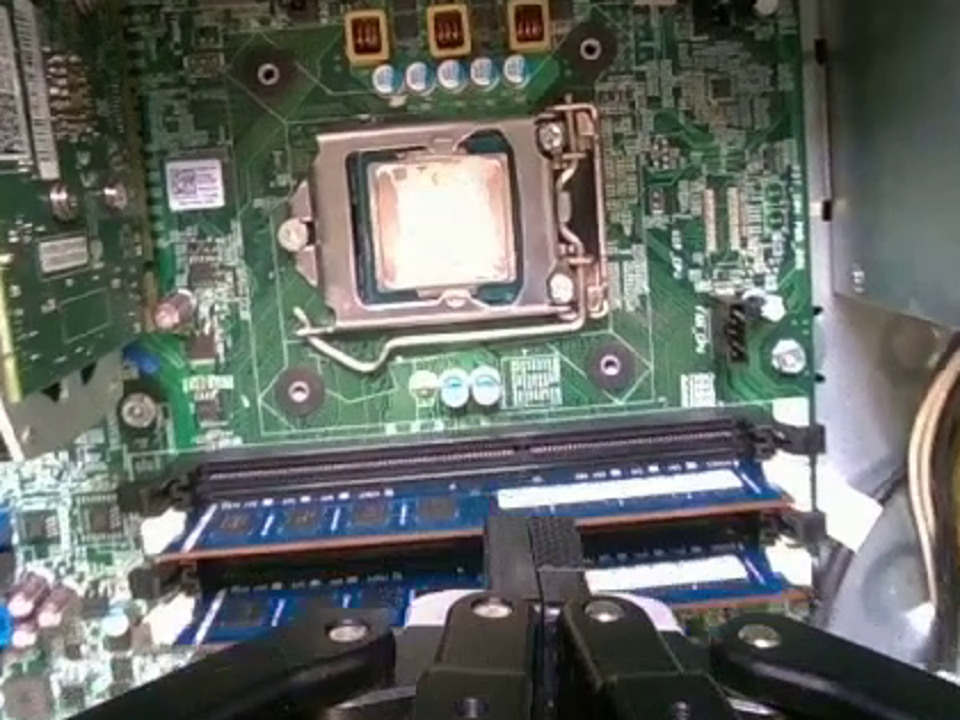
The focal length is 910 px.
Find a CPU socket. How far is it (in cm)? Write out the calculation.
Position in the image: (460, 227)
Endpoints: (295, 257), (602, 223)
Apparent size = sqrt((602 - 295)**2 + (257 - 223)**2) = 309 px
Actual size ~ 7.2 cm
Distance from the camera = focal length * actual size / apparent size = 910 * 7.2 / 309 = 21.2 cm
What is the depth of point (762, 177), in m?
0.215
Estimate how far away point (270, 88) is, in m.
0.211
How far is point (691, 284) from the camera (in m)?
0.218
